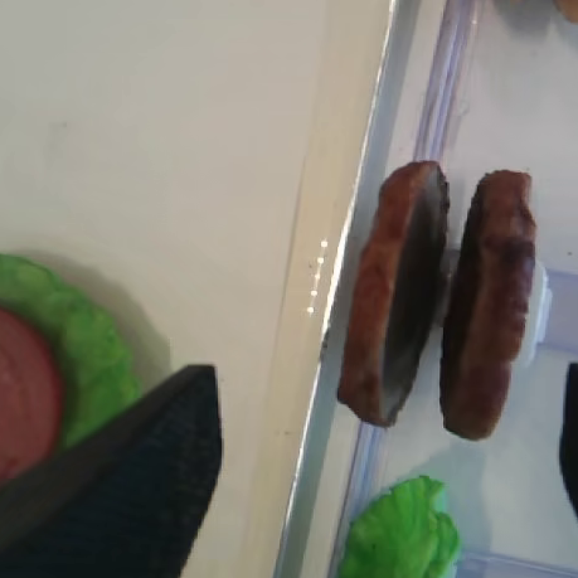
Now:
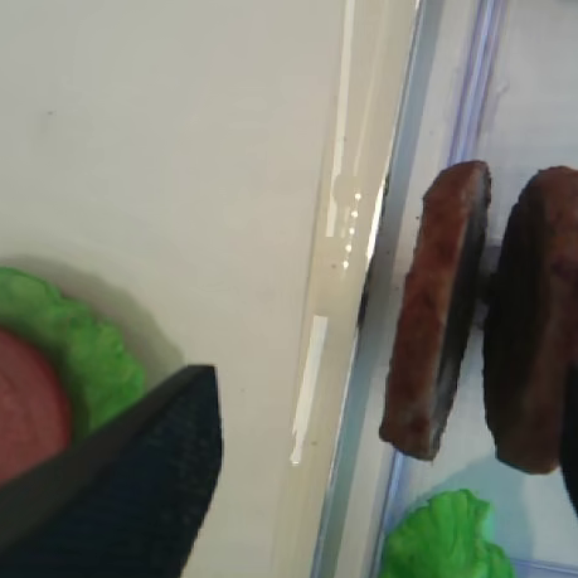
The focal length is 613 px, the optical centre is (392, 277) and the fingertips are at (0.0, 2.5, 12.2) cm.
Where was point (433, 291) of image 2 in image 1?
[383, 262]
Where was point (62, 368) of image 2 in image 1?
[58, 350]
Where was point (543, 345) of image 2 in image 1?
[476, 310]
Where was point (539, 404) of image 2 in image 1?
[473, 364]
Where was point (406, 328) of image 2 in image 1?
[360, 294]
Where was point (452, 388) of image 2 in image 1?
[411, 372]
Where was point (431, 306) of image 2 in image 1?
[381, 274]
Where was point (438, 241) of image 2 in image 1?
[389, 220]
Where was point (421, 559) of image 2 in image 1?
[383, 547]
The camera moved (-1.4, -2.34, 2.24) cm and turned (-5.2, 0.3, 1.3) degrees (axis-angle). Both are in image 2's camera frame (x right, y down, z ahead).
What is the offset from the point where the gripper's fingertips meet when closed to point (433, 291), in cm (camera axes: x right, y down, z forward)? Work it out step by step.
Same point in image 1: (383, 262)
Lens distortion: small
With the camera's turn undone = (383, 262) rotated by (5.2, -0.3, -1.3) degrees = (379, 206)
Parallax in y = 206 - 291 = -85 px
Pixels from centre = 206 - 277 = -71 px
Depth = (focal length * move down - pixels from centre * move ahead) / parallax = (613 * (-2.34) - (-71) * 2.24) / (-85) = (-1434.42 - (-159.04)) / (-85) = -1275.38 / (-85) = 15.0 cm
Right of the camera = (x - centre x) * depth / focal length = (433 - 392) * 15.0 / 613 = 1.0 cm
Down from the camera = (y - centre y) * depth / focal length = (291 - 277) * 15.0 / 613 = 0.3 cm
From the fingertips = (right, down, depth) - fingertips = (1.0, 0.3, 15.0) - (0.0, 2.5, 12.2) = (1.0, -2.2, 2.8) cm
Would the fingertips close on that exact spot? no
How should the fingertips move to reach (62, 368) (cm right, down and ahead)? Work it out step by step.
Same point in image 1: (58, 350)
Lens distortion: small
With the camera's turn undone = (58, 350) rotated by (5.2, -0.3, -1.3) degrees = (57, 302)
Parallax in y = 302 - 368 = -66 px
Pixels from centre = 302 - 277 = 25 px
Depth = (focal length * move down - pixels from centre * move ahead) / parallax = (613 * (-2.34) - 25 * 2.24) / (-66) = (-1434.42 - 56) / (-66) = -1490.42 / (-66) = 22.6 cm
Right of the camera = (x - centre x) * depth / focal length = (62 - 392) * 22.6 / 613 = -12.2 cm
Down from the camera = (y - centre y) * depth / focal length = (368 - 277) * 22.6 / 613 = 3.4 cm
From the fingertips = (right, down, depth) - fingertips = (-12.2, 3.4, 22.6) - (0.0, 2.5, 12.2) = (-12.2, 0.9, 10.4) cm
Would the fingertips close on that exact spot? no
